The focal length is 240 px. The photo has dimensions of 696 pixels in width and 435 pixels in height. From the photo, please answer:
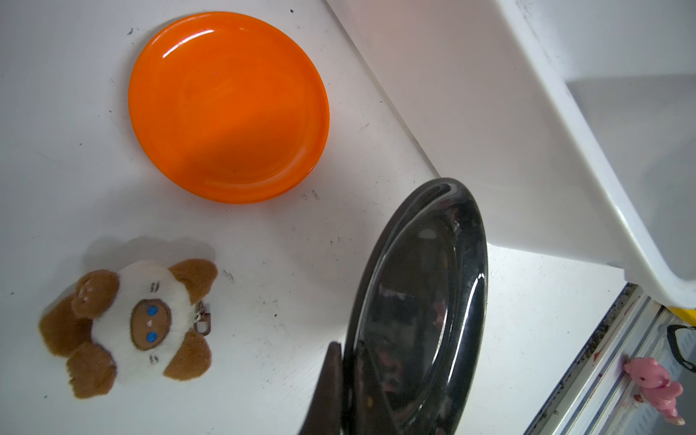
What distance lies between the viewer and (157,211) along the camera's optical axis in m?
0.196

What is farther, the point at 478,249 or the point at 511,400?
the point at 511,400

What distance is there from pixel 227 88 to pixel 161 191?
0.097m

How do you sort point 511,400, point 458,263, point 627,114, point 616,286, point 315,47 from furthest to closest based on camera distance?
point 616,286 > point 627,114 > point 511,400 > point 315,47 > point 458,263

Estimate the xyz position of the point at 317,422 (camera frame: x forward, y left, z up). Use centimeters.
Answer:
(6.0, 0.7, -4.8)

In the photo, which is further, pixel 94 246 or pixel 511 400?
pixel 511 400

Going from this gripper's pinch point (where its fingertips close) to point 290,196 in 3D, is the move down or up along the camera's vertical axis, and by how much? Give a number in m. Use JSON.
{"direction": "up", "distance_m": 0.065}

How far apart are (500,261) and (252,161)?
0.946ft

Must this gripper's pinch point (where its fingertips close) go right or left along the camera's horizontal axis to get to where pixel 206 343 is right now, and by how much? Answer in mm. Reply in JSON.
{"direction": "left", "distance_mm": 102}

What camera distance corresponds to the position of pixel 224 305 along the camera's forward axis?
20.4 centimetres

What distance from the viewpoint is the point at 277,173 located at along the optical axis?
0.214 meters

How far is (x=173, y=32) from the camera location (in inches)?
7.52

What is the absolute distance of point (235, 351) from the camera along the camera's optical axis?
0.668 ft

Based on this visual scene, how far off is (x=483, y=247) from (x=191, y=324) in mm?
212

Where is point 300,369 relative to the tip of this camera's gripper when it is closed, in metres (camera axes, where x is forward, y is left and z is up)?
(0.123, 0.039, -0.079)

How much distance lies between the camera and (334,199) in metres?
0.237

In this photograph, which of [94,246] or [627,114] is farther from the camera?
[627,114]

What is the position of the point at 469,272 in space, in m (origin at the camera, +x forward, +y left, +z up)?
(0.169, -0.085, -0.039)

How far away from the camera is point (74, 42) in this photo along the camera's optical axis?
0.189m

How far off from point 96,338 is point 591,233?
31.4 cm

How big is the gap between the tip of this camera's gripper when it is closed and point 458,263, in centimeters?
10.2

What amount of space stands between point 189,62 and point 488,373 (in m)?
0.408

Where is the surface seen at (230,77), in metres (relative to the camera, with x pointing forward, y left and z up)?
(0.210, 0.099, 0.108)

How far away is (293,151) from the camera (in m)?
0.220

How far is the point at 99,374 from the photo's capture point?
150 mm

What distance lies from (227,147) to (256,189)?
0.042 metres

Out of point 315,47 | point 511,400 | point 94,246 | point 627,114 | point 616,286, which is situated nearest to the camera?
point 94,246
